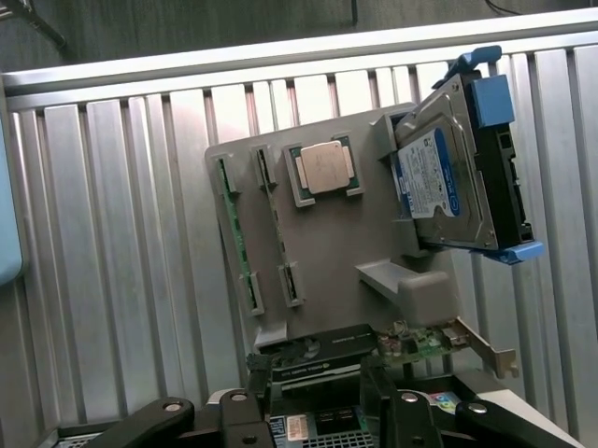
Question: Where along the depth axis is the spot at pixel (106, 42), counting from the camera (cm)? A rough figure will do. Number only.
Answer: 119

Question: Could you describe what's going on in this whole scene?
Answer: A grey holder carrying several computer parts sits on a ribbed metal surface. Slim green circuit boards, a square chip and a drive with blue clips are held in it, along with a card that has a metal bracket. Black gripper parts reach in from the bottom edge.

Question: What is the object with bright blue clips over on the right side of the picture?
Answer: It is a hard drive with a white and blue label on it.

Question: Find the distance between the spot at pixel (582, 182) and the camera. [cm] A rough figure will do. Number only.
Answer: 36

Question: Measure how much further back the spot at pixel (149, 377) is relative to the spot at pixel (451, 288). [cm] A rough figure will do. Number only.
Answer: 13

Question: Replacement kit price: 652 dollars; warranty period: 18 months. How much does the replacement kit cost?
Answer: The replacement kit costs 652 dollars.

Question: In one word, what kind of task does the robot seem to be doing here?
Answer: Sorting

